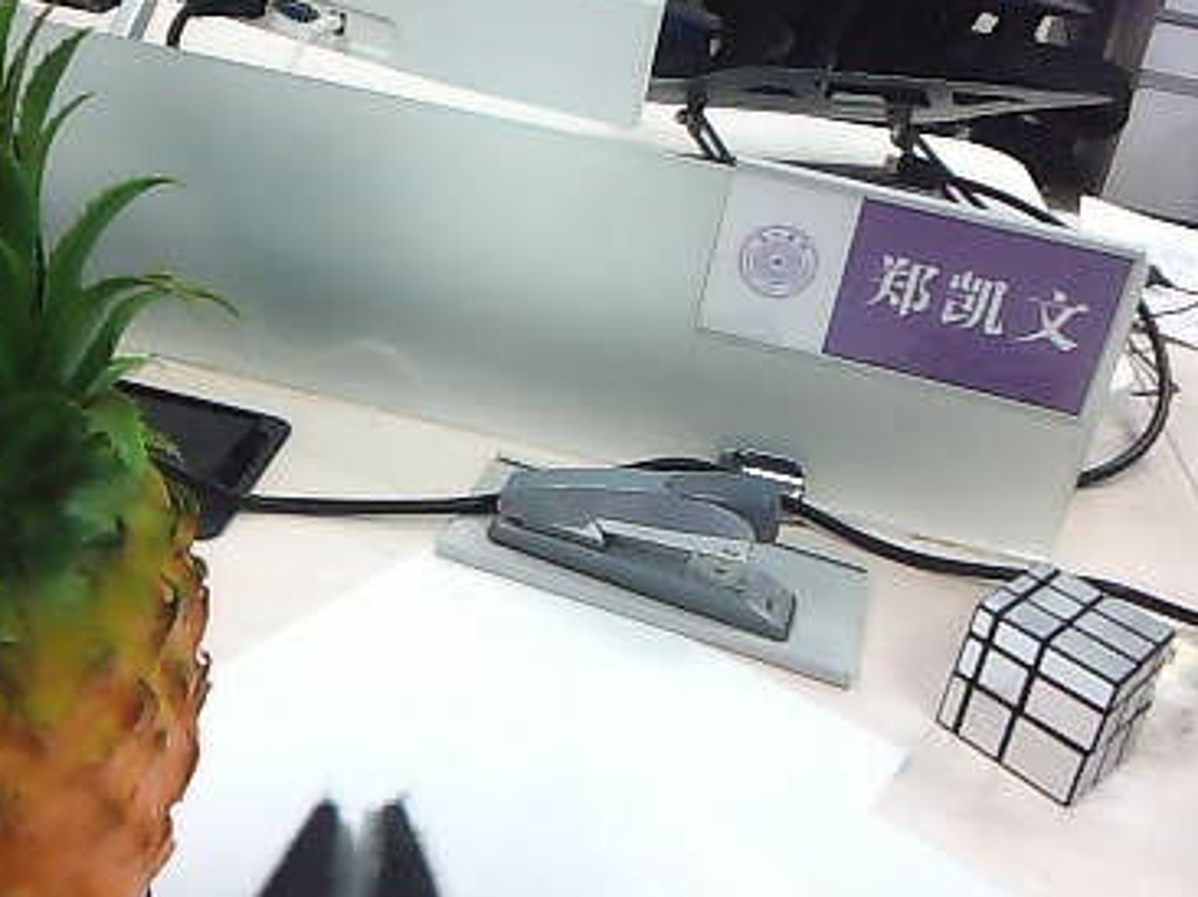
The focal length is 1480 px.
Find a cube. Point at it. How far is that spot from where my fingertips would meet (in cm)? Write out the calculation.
Where the fingertips would meet: at (354, 824), depth ≈ 9.6 cm
Cube: at (1058, 659), depth ≈ 55.4 cm
Ahead = object depth - fingertip depth = 55.4 - 9.6 = 45.8 cm
Right of the fingertips ≈ 21.8 cm
Down from the fingertips ≈ 11.7 cm
Straight-line distance = sqrt(ahead^2 + right^2 + down^2) = sqrt(45.8^2 + 21.8^2 + 11.7^2) = 52.1 cm
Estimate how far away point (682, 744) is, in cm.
55.7
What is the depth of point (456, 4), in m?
0.823
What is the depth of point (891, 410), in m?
0.704
